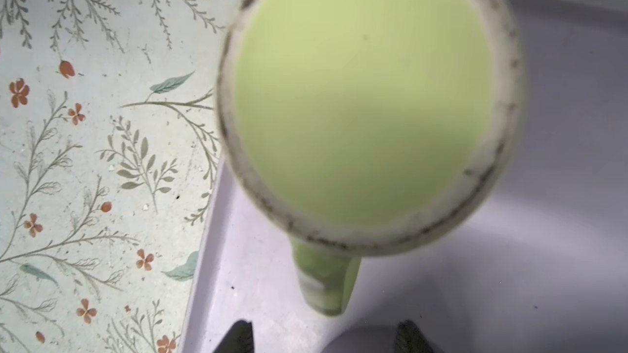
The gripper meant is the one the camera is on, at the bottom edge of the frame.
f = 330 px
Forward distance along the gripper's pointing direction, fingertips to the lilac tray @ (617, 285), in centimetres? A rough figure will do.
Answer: 4 centimetres along the approach axis.
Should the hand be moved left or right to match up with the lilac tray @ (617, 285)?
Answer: Right!
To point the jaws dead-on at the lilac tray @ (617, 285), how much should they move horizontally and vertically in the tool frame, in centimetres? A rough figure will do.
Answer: You'd move 13 centimetres to the right and 3 centimetres down.
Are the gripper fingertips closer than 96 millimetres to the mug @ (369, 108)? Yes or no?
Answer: Yes.
